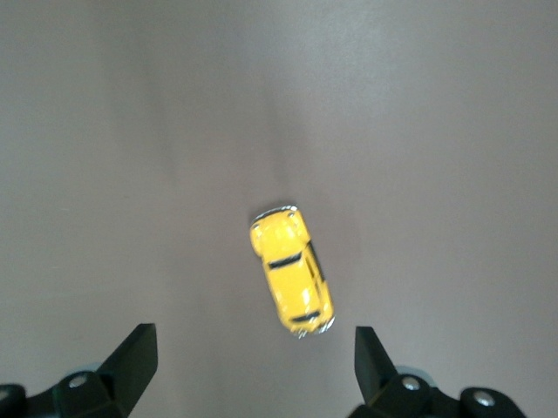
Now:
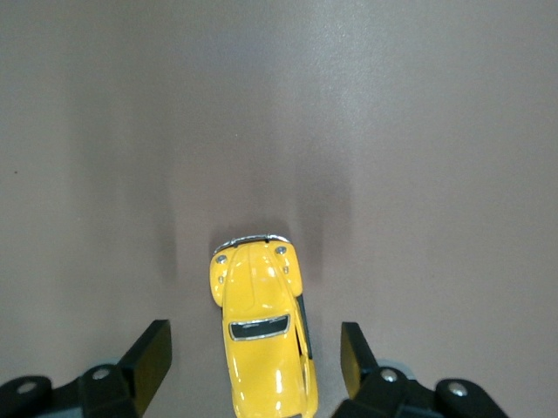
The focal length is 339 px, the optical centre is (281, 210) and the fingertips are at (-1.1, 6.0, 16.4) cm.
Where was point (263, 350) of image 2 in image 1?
[288, 274]
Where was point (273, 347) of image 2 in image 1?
[294, 271]
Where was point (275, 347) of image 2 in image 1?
[294, 271]
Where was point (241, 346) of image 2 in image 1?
[274, 274]
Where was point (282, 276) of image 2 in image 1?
[294, 231]
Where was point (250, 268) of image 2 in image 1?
[274, 229]
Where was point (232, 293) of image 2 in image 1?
[265, 245]
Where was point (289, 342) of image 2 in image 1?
[303, 267]
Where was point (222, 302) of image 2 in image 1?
[260, 253]
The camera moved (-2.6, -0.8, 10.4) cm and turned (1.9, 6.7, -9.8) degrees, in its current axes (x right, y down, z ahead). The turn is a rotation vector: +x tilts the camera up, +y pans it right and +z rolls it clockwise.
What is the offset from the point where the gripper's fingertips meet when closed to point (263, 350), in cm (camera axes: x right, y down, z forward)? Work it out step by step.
In image 1: (288, 274)
Lens distortion: small
Without the rotation = (288, 274) rotated by (-1.9, -6.7, 9.8) degrees = (236, 283)
Shift in y = 283 - 350 = -67 px
Pixels from centre = 283 - 210 = 73 px
Depth = (focal length × move down - pixels from centre × move ahead) / shift = (339 × (-0.8) - 73 × 10.4) / (-67) = (-271.2 - 759.2) / (-67) = -1030.4 / (-67) = 15.4 cm
Right of the camera = (x - centre x) × depth / focal length = (263 - 281) × 15.4 / 339 = -0.8 cm
Down from the camera = (y - centre y) × depth / focal length = (350 - 210) × 15.4 / 339 = 6.4 cm
From the fingertips = (right, down, depth) - fingertips = (-0.8, 6.4, 15.4) - (-1.1, 6.0, 16.4) = (0.3, 0.4, -1.0) cm
Between the fingers? yes
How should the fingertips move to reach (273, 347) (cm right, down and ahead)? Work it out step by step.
In image 1: (294, 271)
Lens distortion: small
Without the rotation = (294, 271) rotated by (-1.9, -6.7, 9.8) degrees = (243, 281)
Shift in y = 281 - 347 = -66 px
Pixels from centre = 281 - 210 = 71 px
Depth = (focal length × move down - pixels from centre × move ahead) / shift = (339 × (-0.8) - 71 × 10.4) / (-66) = (-271.2 - 738.4) / (-66) = -1009.6 / (-66) = 15.3 cm
Right of the camera = (x - centre x) × depth / focal length = (273 - 281) × 15.3 / 339 = -0.4 cm
Down from the camera = (y - centre y) × depth / focal length = (347 - 210) × 15.3 / 339 = 6.2 cm
From the fingertips = (right, down, depth) - fingertips = (-0.4, 6.2, 15.3) - (-1.1, 6.0, 16.4) = (0.7, 0.2, -1.1) cm
Between the fingers? yes
